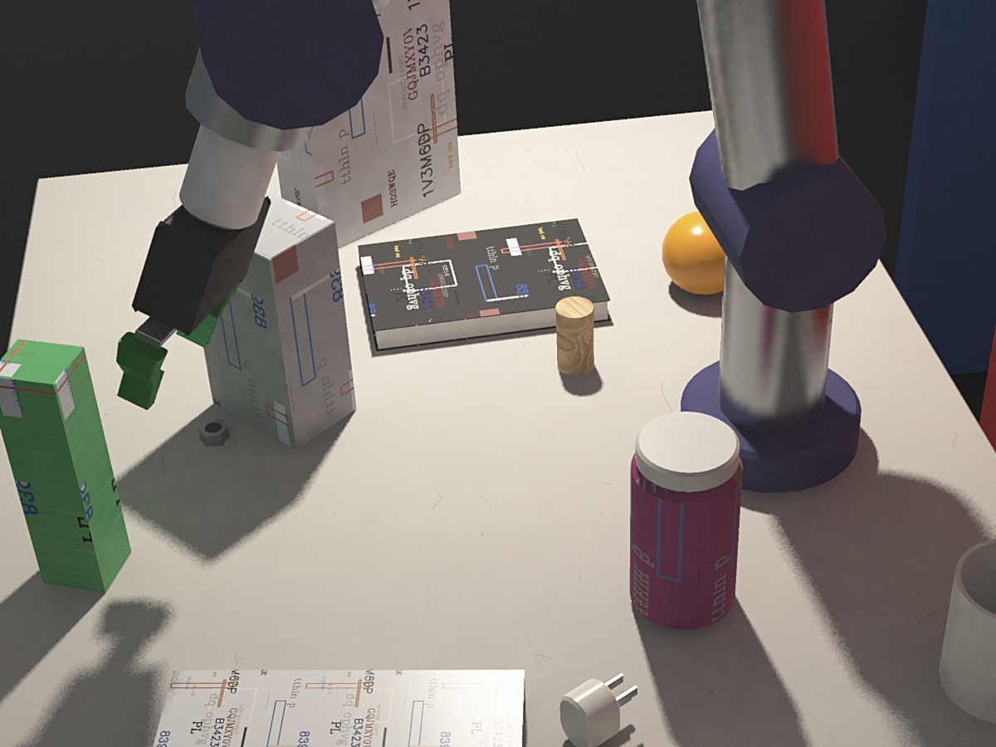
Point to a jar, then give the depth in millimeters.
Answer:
[685, 519], 993 millimeters

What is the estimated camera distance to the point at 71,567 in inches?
43.19

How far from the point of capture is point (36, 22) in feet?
13.323

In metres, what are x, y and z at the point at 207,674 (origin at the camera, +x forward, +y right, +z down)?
(1.004, -0.176, 0.182)

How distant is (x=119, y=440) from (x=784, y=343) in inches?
19.52

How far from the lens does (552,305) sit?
132.2cm

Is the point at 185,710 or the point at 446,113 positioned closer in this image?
the point at 185,710

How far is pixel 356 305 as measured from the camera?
136.9 cm

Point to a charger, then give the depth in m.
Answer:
(593, 711), 0.958 m

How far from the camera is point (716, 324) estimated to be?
1.325 meters

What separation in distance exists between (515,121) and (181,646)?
2.596 m

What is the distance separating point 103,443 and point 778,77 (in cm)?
48.5

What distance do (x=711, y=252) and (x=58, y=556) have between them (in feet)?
1.820

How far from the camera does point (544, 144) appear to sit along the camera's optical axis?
157.6 centimetres

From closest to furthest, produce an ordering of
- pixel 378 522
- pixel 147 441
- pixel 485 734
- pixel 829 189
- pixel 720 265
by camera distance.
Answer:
pixel 485 734
pixel 829 189
pixel 378 522
pixel 147 441
pixel 720 265

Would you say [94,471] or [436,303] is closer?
[94,471]

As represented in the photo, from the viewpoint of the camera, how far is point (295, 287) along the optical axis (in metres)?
1.151

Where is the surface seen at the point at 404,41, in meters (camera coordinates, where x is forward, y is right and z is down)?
(1.387, -0.078, -0.278)

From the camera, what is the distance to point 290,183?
56.24 inches
